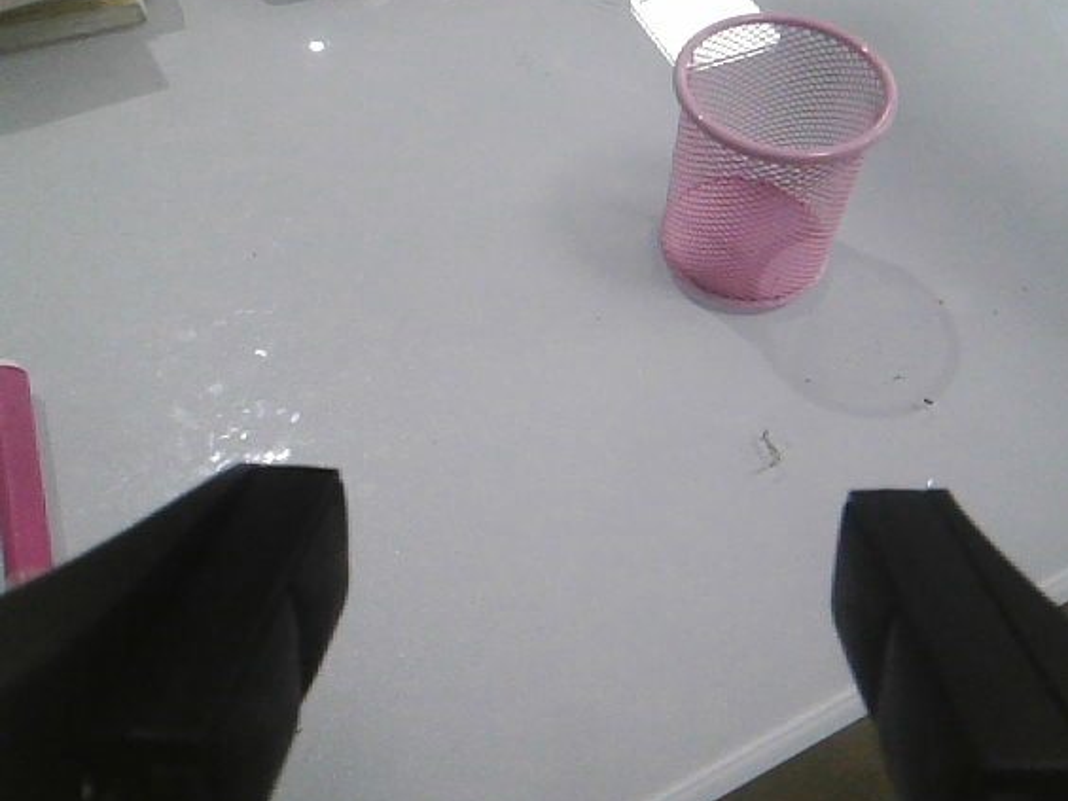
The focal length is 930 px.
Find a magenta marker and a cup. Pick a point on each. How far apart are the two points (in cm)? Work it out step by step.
Magenta marker: pixel (21, 493), depth ~ 35.2 cm
Cup: pixel (777, 163), depth ~ 35.4 cm
Gap in the image plane ~ 31.1 cm
Depth gap = 35.4 - 35.2 = 0.2 cm
Total distance = sqrt(gap in the image plane**2 + depth gap**2) = sqrt(31.1**2 + 0.2**2) = 31.1 cm
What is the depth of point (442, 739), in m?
0.318
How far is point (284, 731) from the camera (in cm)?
8.9
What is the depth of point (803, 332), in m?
0.426
